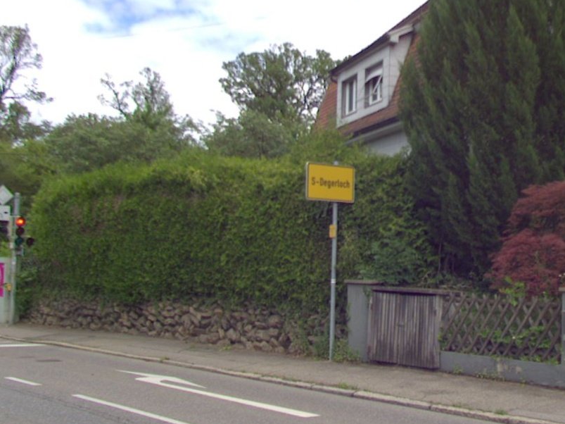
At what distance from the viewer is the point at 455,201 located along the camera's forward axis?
10961 mm

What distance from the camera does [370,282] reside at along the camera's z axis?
11389 mm

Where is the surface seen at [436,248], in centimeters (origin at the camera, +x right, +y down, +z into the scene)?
(268, 62, 1193)

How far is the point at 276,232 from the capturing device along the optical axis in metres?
12.9

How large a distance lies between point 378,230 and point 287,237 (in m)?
1.73

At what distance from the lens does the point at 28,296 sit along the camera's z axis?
2131 centimetres

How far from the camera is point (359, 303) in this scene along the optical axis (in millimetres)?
11512

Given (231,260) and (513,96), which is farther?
(231,260)

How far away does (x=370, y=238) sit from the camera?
39.3 ft

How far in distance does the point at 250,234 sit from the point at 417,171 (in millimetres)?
3563

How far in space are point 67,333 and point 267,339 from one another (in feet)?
24.6

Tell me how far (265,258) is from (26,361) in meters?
4.42

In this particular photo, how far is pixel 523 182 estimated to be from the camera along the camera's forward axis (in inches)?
433

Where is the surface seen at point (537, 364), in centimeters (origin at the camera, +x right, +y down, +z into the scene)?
(341, 197, 898)

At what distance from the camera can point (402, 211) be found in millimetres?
11878

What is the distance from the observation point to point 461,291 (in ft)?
34.8

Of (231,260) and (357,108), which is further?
(357,108)

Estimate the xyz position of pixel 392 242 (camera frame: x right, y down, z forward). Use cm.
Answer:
(188, 50, 1173)

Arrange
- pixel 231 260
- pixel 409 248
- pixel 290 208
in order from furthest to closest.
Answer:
pixel 231 260 → pixel 290 208 → pixel 409 248

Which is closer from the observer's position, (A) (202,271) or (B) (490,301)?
(B) (490,301)

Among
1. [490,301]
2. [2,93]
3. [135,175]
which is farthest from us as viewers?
[2,93]

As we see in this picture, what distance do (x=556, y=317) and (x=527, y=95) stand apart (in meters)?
3.48

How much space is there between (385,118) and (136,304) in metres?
7.91
